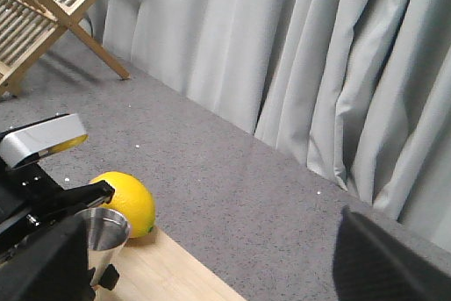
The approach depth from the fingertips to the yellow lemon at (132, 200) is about 31 centimeters.
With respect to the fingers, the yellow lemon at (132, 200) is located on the left.
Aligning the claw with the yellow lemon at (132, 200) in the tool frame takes 9 centimeters to the left and 16 centimeters down.
